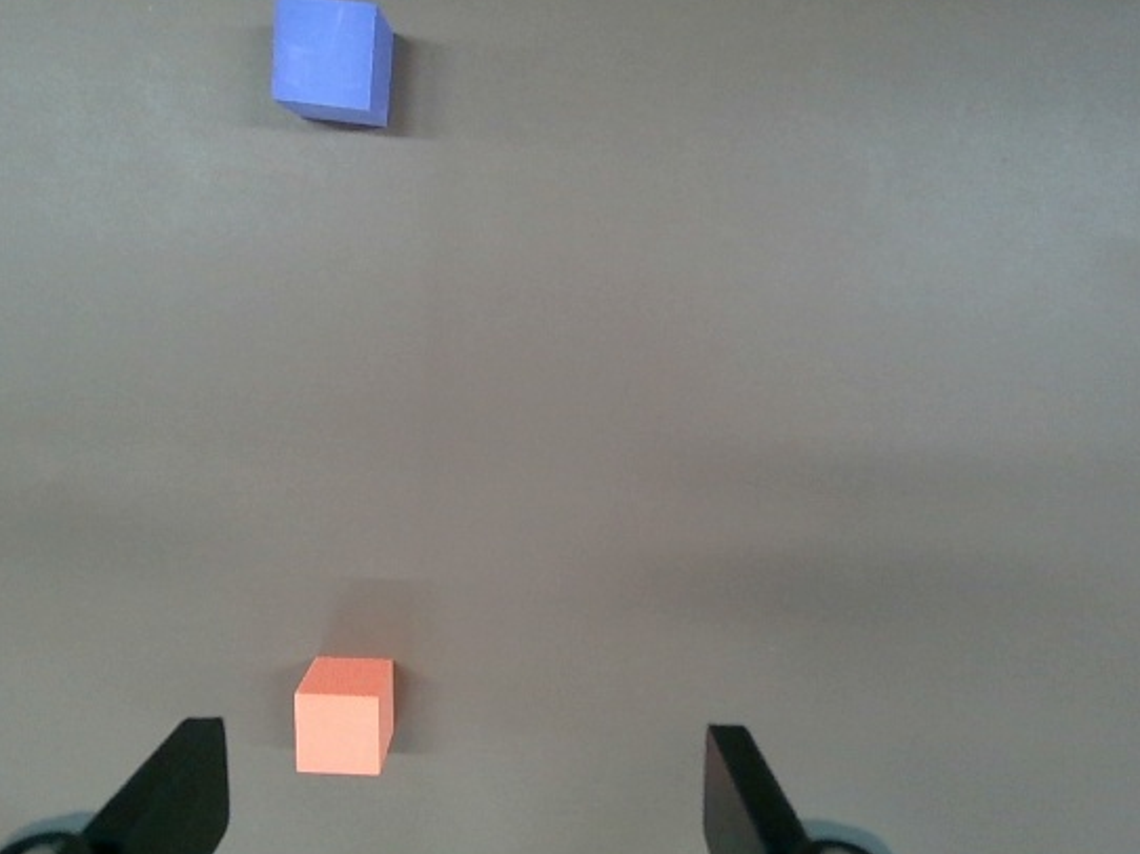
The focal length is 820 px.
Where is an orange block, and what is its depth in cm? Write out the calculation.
Pixel: (343, 714)
Endpoints: (344, 657), (344, 775)
Span in pixels = 775 - 657 = 118 px
Real span ≈ 8.4 cm
Depth = focal length * real span / span in pixels = 820 * 8.4 / 118 = 58.4 cm
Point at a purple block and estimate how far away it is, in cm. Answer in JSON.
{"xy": [331, 59], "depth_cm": 48.4}
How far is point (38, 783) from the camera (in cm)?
65.3
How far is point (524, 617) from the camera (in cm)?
62.2
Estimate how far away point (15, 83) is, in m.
0.540
